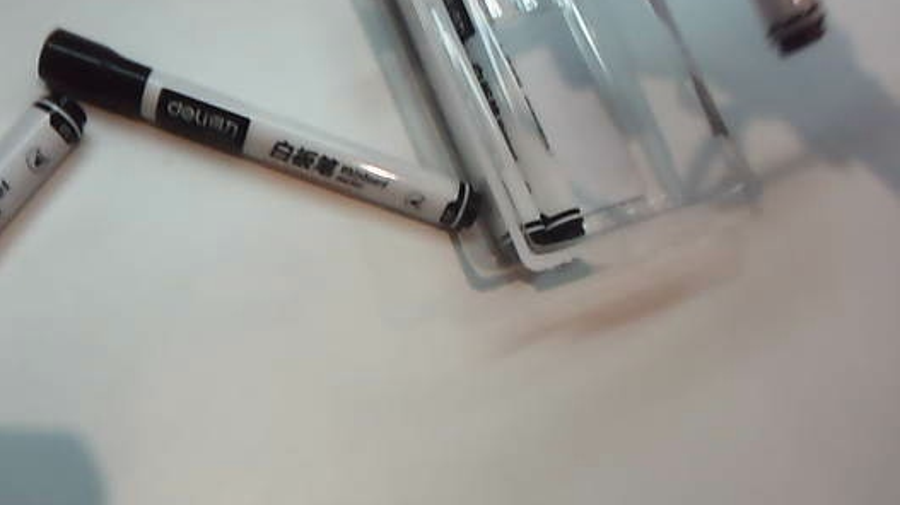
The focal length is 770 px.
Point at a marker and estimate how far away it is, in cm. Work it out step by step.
Position in the image: (82, 69)
Edge pixels: (42, 53), (474, 218)
Span in the image = √((474 − 42)² + (218 − 53)²) = 462 px
Physical span ≈ 14.5 cm
Distance from the camera = focal length × physical span / span in the image = 770 × 14.5 / 462 = 24.2 cm
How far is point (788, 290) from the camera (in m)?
0.303
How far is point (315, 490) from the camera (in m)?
0.231
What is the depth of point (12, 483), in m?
0.210
